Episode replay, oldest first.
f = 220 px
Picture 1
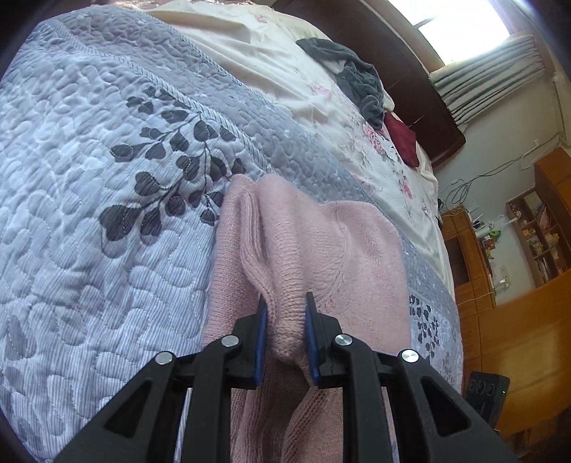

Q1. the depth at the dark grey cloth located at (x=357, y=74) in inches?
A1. 30.6 inches

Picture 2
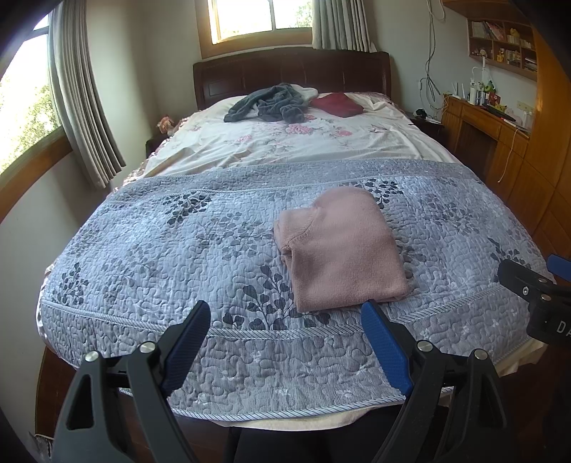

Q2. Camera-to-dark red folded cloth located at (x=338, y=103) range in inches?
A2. 49.8 inches

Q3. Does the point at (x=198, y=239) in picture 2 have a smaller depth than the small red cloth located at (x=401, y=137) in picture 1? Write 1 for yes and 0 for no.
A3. 1

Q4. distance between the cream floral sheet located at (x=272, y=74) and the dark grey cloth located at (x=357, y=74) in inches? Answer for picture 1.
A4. 27.9 inches

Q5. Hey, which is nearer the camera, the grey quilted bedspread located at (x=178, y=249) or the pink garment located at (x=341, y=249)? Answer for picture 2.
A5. the pink garment

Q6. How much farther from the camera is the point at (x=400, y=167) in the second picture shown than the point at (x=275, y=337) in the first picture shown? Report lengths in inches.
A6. 24.1 inches

